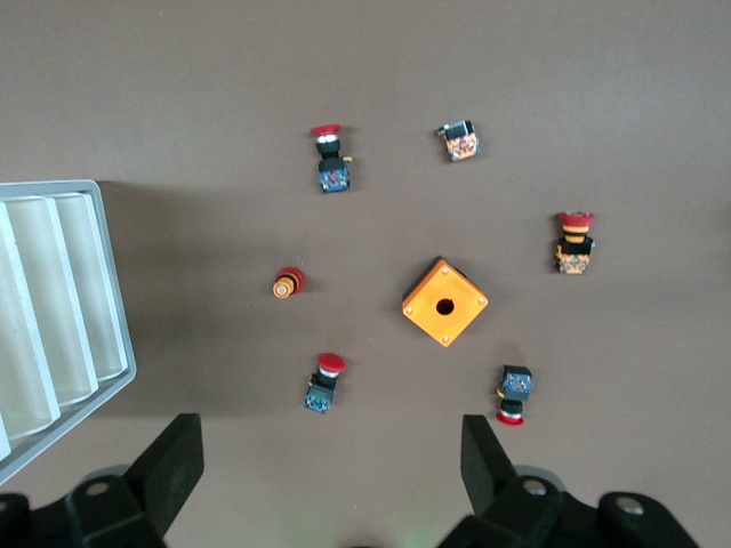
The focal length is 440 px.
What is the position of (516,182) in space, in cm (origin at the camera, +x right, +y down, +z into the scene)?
(18.4, -12.1, 54.9)

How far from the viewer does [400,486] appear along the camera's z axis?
2.204 feet

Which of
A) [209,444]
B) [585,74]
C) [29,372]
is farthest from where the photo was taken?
[209,444]

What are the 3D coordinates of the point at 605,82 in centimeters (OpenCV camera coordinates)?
(27.8, -23.0, 51.4)

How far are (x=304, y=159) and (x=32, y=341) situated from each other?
368mm

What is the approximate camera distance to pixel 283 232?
1.915 ft

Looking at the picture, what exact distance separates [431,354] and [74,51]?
597 millimetres

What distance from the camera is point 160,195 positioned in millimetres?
582

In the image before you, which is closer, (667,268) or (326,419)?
(667,268)

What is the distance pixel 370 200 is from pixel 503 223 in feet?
0.561

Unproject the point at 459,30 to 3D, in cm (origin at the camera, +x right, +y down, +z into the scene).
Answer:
(10.6, -28.9, 51.0)

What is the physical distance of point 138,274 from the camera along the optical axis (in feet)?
2.007

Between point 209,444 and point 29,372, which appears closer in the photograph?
point 29,372

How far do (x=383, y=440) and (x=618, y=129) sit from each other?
0.517 metres

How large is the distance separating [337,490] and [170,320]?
1.177 feet

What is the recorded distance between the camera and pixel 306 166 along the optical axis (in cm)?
56.0

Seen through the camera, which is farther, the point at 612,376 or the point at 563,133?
the point at 612,376

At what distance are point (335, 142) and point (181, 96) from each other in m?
0.206

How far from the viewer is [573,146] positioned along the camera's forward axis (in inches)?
21.04

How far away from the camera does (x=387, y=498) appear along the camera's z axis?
678 mm

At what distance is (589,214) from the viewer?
55.2cm

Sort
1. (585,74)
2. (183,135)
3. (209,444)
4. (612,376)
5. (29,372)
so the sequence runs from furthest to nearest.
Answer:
(209,444), (612,376), (183,135), (585,74), (29,372)

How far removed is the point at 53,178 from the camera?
0.585 metres
